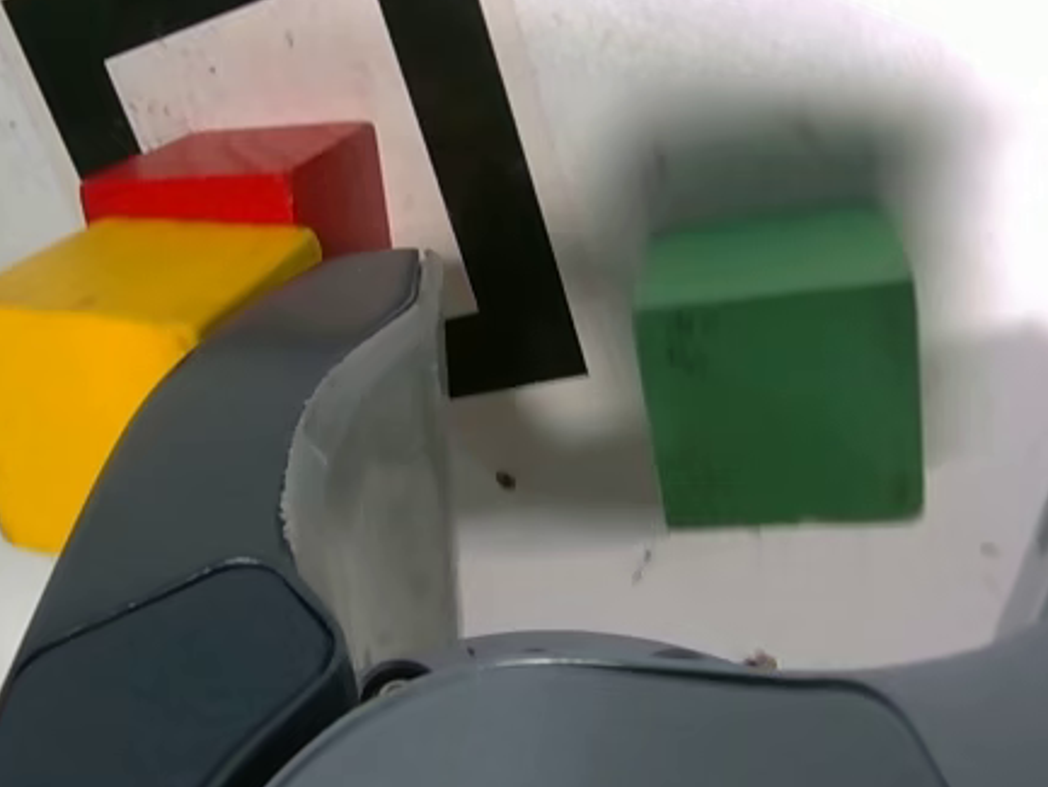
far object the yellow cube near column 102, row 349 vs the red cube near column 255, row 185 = the red cube
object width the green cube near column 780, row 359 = 3.9 centimetres
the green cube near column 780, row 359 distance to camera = 13.8 centimetres
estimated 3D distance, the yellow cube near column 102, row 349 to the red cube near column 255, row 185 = 4.2 centimetres
